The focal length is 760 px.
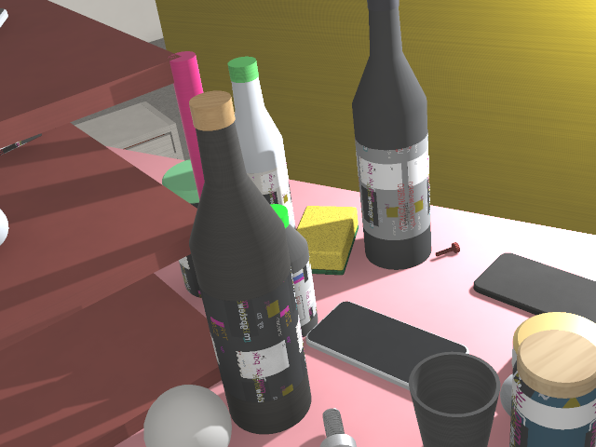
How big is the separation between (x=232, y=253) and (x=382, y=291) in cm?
28.8

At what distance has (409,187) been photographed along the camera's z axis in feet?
2.573

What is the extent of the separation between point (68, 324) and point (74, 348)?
4.3 centimetres

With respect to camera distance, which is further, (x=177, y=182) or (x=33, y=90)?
(x=177, y=182)

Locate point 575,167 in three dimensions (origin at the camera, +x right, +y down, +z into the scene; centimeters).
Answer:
(39.3, -8.0, 106.4)

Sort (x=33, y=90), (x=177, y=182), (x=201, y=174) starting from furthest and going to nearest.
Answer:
(x=177, y=182), (x=201, y=174), (x=33, y=90)

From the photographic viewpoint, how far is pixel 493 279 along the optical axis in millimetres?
791

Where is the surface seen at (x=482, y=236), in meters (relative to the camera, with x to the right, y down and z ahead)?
(0.214, 0.015, 0.874)

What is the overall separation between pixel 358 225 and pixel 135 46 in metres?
0.395

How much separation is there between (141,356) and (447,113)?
23.96 inches

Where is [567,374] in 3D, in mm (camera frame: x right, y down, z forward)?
(186, 104, 520)

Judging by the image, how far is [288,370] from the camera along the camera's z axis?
636 millimetres

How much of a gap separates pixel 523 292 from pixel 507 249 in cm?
9.0

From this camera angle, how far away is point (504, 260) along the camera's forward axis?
817mm

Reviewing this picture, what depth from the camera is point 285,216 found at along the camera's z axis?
27.88 inches

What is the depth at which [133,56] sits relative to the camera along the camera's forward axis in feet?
1.921

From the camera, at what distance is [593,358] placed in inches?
20.83

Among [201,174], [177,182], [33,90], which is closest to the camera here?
[33,90]

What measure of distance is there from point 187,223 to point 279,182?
0.206 metres

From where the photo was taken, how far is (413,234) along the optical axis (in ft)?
2.681

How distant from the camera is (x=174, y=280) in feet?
2.868

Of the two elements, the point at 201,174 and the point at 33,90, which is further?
the point at 201,174
